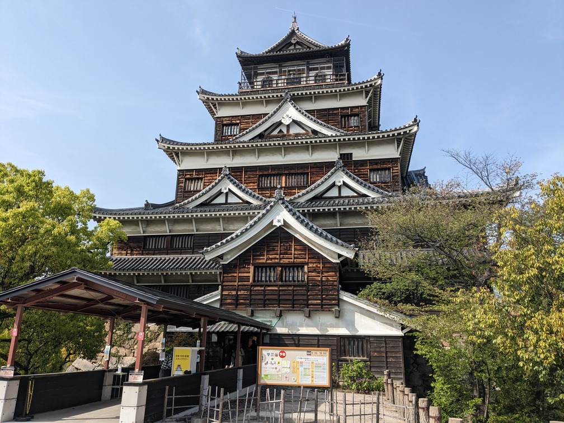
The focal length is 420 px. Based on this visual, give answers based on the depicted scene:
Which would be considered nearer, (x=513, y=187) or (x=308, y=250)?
(x=513, y=187)

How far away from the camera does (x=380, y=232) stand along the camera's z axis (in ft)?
61.4

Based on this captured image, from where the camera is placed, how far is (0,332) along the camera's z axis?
49.5 feet

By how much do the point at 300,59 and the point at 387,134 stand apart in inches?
497

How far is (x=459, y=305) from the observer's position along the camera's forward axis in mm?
13586

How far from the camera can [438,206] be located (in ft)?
55.1

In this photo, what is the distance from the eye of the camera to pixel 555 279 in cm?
1050

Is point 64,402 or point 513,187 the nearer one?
point 64,402

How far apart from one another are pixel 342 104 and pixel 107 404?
24676 millimetres

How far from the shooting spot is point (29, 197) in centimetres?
1594

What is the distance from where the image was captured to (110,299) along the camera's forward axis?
1221 cm

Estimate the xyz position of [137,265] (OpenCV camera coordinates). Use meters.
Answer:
(-8.37, 3.14, 24.14)

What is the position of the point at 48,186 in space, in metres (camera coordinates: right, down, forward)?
(-9.30, -0.99, 16.59)

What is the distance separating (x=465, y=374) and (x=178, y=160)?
75.7 feet

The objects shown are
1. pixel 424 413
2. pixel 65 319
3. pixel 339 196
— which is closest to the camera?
pixel 424 413

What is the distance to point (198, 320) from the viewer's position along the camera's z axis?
1686 centimetres

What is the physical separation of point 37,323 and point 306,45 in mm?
29615

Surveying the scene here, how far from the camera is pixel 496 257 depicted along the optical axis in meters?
11.3

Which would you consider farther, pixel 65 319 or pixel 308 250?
pixel 308 250

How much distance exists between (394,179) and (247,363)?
47.9 feet

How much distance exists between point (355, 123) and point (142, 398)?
24920 millimetres

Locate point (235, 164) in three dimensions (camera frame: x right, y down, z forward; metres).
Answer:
(-3.25, -3.29, 29.28)

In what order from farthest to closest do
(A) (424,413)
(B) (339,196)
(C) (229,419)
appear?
(B) (339,196)
(C) (229,419)
(A) (424,413)
